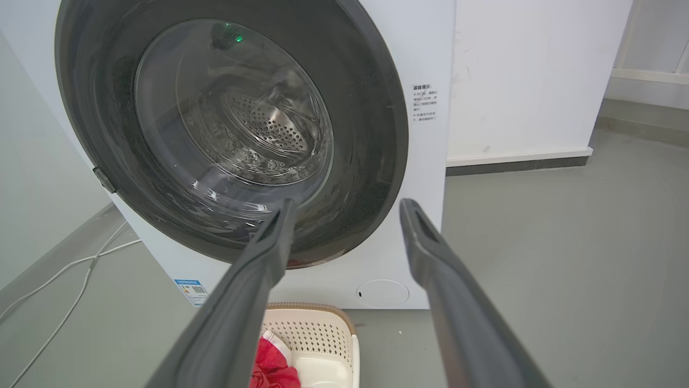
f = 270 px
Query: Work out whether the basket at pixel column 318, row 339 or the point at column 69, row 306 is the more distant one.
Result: The point at column 69, row 306
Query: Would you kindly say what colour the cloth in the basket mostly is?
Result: Red
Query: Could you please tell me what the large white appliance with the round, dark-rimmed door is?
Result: A front-loading washing machine
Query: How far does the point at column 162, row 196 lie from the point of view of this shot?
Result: 45.9 cm
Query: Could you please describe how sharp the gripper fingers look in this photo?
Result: The gripper fingers look somewhat blurry and out of focus.
